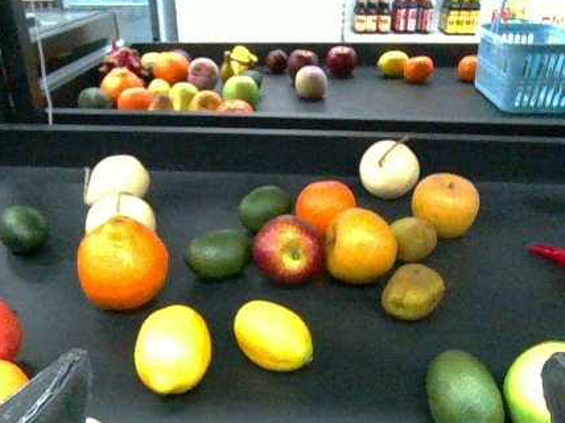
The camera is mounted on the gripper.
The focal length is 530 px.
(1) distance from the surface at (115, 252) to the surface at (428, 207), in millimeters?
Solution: 421 millimeters
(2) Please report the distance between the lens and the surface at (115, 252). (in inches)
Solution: 21.6 inches
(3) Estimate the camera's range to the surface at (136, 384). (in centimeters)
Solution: 48.3 centimeters
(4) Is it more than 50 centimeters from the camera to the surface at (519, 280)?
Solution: yes
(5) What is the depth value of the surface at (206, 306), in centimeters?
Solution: 59.2 centimeters
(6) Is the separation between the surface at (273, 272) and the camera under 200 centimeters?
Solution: yes
